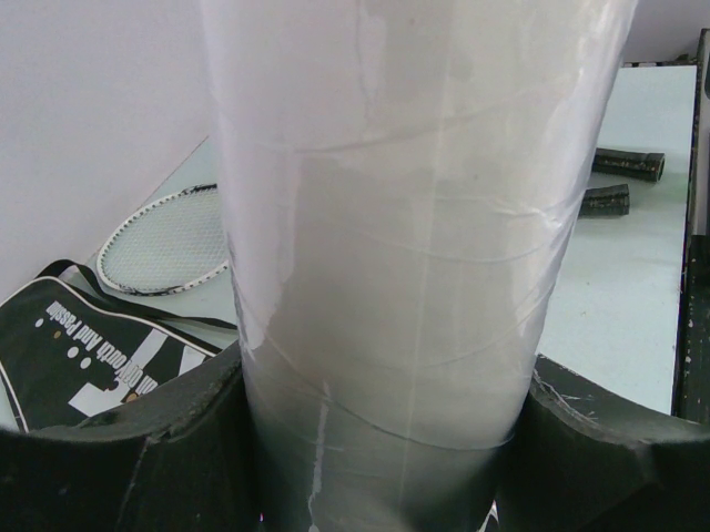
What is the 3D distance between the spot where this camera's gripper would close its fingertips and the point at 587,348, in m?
0.289

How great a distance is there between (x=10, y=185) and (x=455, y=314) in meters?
0.717

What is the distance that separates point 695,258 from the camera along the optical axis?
1.276 ft

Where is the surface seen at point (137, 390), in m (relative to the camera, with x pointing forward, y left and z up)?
(0.484, 0.213, -0.123)

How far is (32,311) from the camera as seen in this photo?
599 mm

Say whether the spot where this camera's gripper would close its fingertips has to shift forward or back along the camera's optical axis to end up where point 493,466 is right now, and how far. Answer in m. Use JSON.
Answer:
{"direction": "back", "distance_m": 0.061}

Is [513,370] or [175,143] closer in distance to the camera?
[513,370]

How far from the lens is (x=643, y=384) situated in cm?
33.8

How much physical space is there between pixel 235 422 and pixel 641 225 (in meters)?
0.457

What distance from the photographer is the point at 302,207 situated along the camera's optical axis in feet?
0.202

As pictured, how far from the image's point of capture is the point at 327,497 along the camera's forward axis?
85 mm

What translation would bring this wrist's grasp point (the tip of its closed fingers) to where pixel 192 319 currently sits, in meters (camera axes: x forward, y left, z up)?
(0.384, 0.185, -0.040)

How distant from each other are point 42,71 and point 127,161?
15.2cm

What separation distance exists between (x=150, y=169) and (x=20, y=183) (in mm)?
184

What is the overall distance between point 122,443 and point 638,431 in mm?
61

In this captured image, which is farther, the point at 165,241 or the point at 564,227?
the point at 165,241

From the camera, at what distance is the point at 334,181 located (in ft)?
0.193

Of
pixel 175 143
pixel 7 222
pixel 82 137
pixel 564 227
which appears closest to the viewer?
pixel 564 227

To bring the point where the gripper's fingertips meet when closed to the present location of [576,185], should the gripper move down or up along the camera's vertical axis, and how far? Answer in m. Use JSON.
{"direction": "up", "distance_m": 0.030}

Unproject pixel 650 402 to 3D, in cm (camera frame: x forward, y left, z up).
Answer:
(32.8, -21.5, -10.0)

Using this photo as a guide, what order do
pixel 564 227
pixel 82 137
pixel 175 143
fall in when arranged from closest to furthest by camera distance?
1. pixel 564 227
2. pixel 82 137
3. pixel 175 143

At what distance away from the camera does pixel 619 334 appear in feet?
1.213

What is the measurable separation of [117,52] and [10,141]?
0.197m

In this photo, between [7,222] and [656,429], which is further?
[7,222]

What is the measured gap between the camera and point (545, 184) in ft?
0.200

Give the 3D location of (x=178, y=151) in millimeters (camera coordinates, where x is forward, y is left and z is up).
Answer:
(814, 291, 191)

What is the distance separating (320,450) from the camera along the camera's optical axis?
0.264 ft
